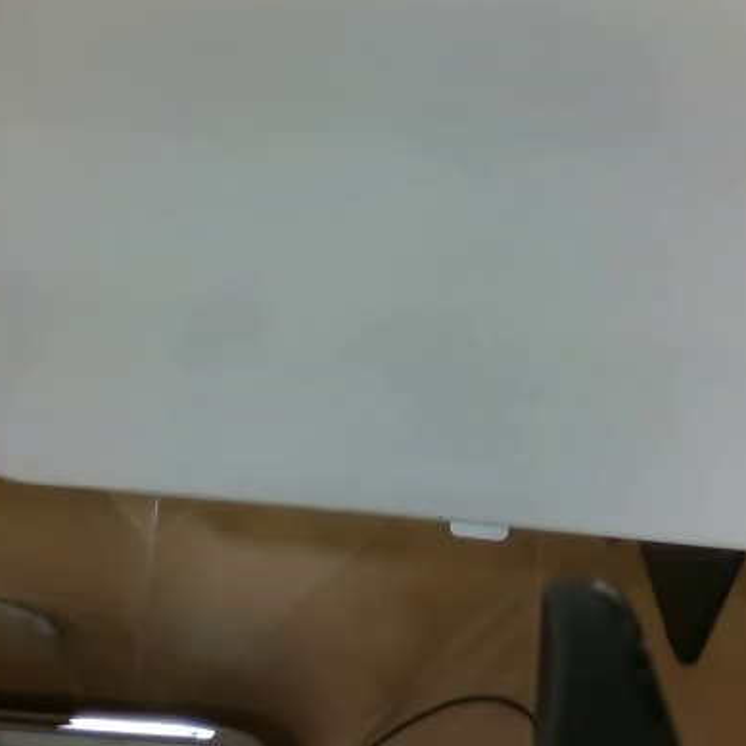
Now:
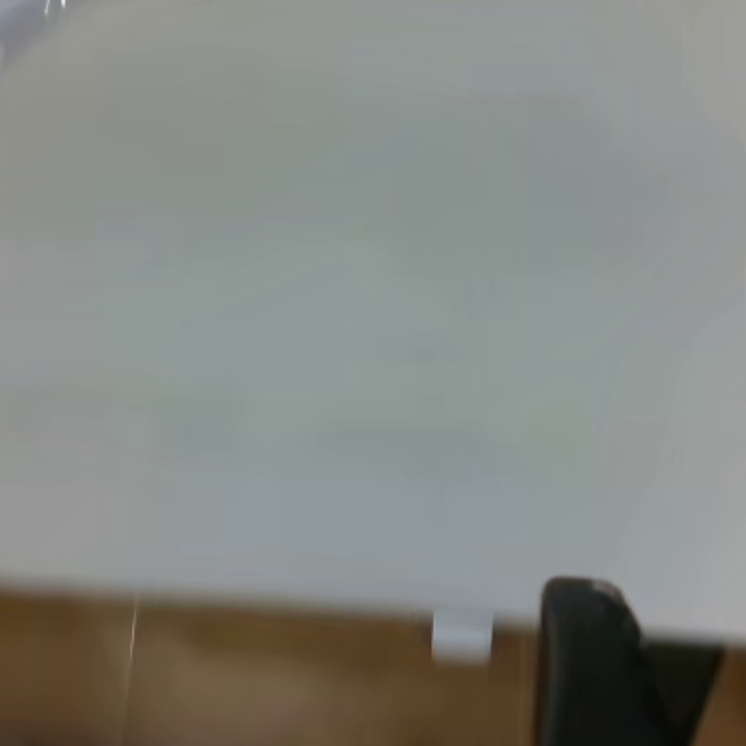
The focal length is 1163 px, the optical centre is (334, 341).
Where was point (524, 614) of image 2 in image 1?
[539, 527]
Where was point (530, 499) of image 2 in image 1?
[548, 410]
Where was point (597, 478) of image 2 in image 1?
[617, 390]
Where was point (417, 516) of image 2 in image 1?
[434, 426]
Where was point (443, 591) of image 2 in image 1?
[458, 498]
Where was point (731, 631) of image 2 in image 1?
out of view
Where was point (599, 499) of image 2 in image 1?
[618, 411]
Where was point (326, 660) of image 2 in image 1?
[341, 559]
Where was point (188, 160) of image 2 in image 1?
[205, 57]
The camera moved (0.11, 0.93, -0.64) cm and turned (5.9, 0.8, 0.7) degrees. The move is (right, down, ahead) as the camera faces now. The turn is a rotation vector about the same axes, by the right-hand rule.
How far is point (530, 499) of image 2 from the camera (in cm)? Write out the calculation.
In image 1: (548, 410)
Lens distortion: small
Without the rotation = (548, 410) rotated by (-5.9, -0.8, -0.7) degrees = (535, 528)
Shift in y = 528 - 499 = 29 px
Pixels from centre = 528 - 341 = 187 px
Depth = (focal length · move down - pixels from centre · move ahead) / shift = (1163 · 0.93 - 187 · (-0.64)) / 29 = (1081.59 - (-119.68)) / 29 = 1201.27 / 29 = 41.4 cm
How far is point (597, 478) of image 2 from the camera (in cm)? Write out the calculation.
In image 1: (617, 390)
Lens distortion: small
Without the rotation = (617, 390) rotated by (-5.9, -0.8, -0.7) degrees = (604, 507)
Shift in y = 507 - 478 = 29 px
Pixels from centre = 507 - 341 = 166 px
Depth = (focal length · move down - pixels from centre · move ahead) / shift = (1163 · 0.93 - 166 · (-0.64)) / 29 = (1081.59 - (-106.24)) / 29 = 1187.83 / 29 = 41.0 cm
